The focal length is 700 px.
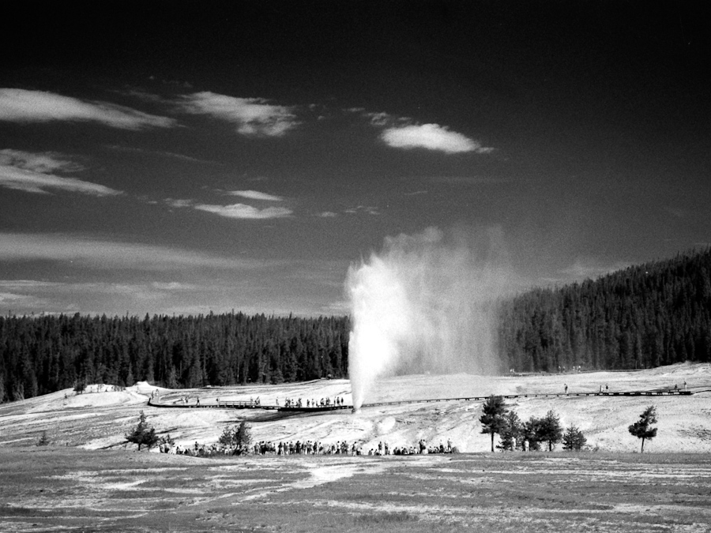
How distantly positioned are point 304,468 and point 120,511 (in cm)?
1789

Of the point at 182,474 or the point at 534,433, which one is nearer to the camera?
the point at 182,474

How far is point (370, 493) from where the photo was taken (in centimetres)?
3824

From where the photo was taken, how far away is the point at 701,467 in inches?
1786

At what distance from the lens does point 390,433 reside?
7790 centimetres

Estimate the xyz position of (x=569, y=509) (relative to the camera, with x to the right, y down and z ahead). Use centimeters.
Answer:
(984, 1117, 3185)

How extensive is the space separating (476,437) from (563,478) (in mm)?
32099

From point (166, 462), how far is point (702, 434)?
5043 cm

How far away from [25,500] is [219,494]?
1027 centimetres

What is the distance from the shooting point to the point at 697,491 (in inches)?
1400

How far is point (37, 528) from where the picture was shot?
30.2 metres

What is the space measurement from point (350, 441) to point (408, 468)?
25966 mm

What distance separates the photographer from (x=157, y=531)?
28.8m

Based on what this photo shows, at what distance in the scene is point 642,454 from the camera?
5371 cm

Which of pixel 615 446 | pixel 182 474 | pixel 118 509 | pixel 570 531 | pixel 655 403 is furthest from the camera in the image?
pixel 655 403

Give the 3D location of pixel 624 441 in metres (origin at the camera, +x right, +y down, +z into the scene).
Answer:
(26.37, 17.13, 67.99)

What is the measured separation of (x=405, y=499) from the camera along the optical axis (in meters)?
36.2

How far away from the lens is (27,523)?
31.5m

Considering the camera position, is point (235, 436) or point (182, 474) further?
point (235, 436)

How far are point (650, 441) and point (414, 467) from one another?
1161 inches

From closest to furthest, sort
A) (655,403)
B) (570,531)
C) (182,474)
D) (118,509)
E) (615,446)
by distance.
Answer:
(570,531), (118,509), (182,474), (615,446), (655,403)

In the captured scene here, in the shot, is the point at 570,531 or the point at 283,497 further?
the point at 283,497

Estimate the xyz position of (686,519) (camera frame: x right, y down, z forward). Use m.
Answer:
(13.65, 10.42, 28.55)
